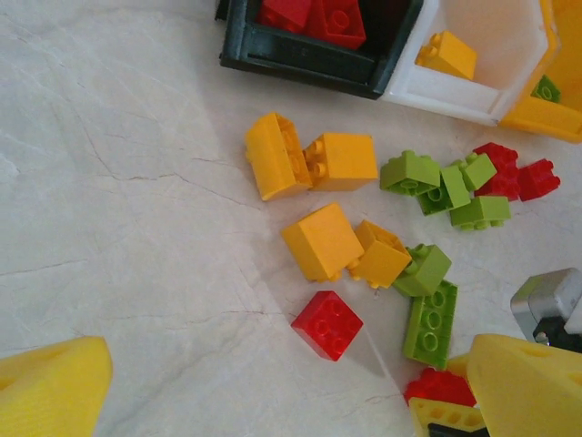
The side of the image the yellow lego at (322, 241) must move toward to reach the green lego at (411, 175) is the right.
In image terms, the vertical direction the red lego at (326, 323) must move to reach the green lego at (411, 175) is up.
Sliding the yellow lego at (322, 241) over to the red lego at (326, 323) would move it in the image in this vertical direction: down.
